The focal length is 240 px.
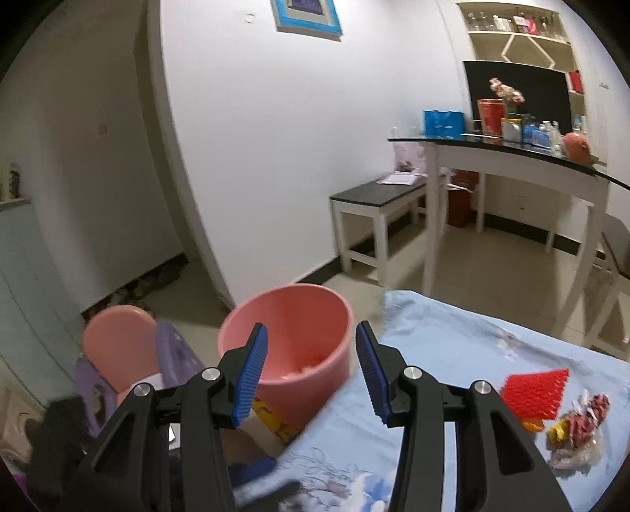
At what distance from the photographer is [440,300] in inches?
41.64

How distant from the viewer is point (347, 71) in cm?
100.0

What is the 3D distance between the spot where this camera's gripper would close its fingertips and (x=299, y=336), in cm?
38.6

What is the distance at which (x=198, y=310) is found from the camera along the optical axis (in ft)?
4.310

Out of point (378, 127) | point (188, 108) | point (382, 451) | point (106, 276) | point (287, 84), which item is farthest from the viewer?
point (106, 276)

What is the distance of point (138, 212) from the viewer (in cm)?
156.2

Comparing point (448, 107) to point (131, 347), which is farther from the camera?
point (448, 107)

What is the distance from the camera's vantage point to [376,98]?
1.201 meters

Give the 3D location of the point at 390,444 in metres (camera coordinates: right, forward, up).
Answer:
(0.088, 0.213, -0.203)

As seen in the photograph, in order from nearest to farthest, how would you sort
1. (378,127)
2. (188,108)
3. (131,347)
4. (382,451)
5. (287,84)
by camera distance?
(382,451) → (131,347) → (188,108) → (287,84) → (378,127)

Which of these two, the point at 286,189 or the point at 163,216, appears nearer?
the point at 286,189

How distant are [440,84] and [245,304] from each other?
197.5 cm

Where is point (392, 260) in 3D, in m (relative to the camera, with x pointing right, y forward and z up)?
(0.480, 1.418, 0.041)

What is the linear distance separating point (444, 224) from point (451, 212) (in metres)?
0.115

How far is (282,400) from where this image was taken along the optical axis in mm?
314

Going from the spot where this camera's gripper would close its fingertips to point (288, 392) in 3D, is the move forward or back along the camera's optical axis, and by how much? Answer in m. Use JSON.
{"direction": "forward", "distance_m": 0.163}

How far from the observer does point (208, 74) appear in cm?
61.7

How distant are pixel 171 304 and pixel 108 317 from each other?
986 mm

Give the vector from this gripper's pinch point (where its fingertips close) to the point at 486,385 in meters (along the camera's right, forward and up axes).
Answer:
(0.061, -0.066, -0.006)

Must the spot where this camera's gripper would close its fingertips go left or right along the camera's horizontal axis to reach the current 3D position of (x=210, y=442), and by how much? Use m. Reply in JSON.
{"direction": "left", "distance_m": 0.027}

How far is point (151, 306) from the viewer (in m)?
1.450

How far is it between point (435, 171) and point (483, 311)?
703 millimetres

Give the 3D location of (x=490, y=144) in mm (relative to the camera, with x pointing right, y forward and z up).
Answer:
(498, 480, 345)

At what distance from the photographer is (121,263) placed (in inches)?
62.01

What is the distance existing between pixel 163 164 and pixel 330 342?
6.210 feet

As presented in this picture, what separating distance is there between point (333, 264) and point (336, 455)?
1.166 metres

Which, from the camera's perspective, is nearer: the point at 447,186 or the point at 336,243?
the point at 336,243
